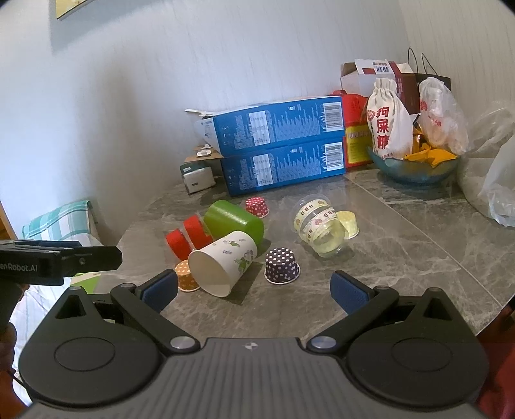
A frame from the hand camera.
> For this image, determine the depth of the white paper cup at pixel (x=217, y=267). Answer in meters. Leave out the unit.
0.280
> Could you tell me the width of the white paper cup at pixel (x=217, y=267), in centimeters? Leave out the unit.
5.9
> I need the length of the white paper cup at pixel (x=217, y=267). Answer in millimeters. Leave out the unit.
94
